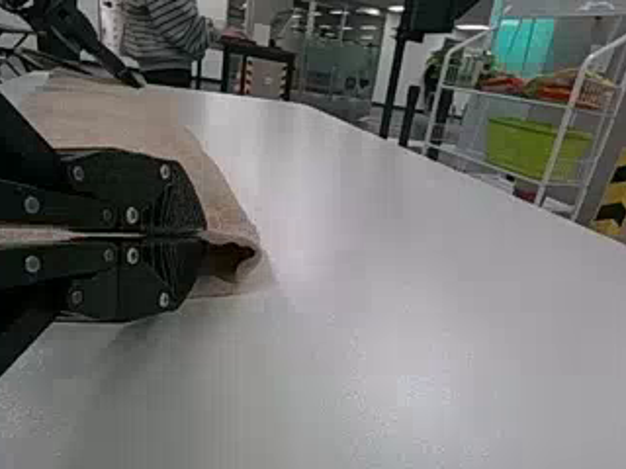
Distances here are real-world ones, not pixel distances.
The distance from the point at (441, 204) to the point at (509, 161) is 1413 millimetres.
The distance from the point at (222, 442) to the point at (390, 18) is 7436 millimetres.
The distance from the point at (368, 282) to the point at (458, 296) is 52 millimetres.
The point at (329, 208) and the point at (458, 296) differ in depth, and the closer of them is the point at (458, 296).
